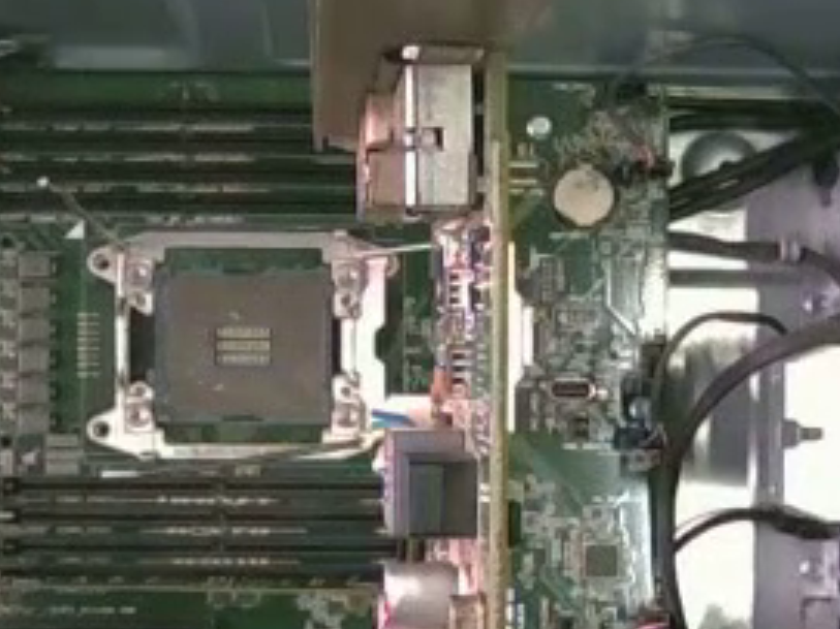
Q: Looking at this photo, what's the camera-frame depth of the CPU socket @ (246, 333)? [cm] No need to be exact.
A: 41cm
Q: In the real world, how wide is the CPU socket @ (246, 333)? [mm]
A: 86mm
